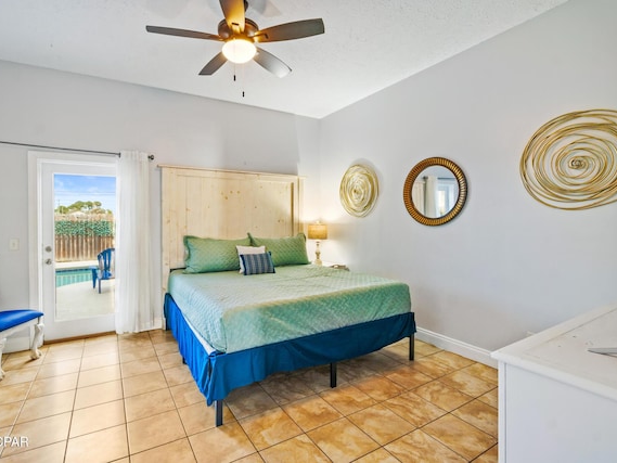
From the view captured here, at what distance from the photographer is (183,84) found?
3.68 meters

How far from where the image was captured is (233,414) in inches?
86.0

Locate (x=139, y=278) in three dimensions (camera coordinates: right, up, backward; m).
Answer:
(-1.94, -0.53, -3.63)

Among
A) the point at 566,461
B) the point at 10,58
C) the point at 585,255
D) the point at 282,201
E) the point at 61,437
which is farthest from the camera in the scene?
the point at 282,201

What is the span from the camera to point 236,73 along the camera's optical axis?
135 inches

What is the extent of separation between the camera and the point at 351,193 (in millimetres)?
4450

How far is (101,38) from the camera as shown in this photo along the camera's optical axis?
2.74 metres

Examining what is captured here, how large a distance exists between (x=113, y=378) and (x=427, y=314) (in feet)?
10.0

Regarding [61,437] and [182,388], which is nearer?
[61,437]

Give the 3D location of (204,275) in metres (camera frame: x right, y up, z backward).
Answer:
(-1.14, -0.48, -3.48)

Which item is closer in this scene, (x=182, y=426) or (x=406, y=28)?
(x=182, y=426)

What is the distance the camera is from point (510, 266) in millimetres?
2787

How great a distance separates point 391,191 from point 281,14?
7.15 feet

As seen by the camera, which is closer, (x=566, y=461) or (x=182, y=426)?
(x=566, y=461)

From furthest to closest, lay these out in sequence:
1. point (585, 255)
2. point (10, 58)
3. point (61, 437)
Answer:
point (10, 58) → point (585, 255) → point (61, 437)

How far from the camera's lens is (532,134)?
2.62 meters

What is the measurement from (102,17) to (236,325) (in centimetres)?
257

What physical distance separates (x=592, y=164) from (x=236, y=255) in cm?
332

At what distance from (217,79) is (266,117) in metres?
1.12

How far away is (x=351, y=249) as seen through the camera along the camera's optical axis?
448 centimetres

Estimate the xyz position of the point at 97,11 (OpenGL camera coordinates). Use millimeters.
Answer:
(-1594, 1657, -2376)

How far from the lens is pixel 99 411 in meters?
2.18

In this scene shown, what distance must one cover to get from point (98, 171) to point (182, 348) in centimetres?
227
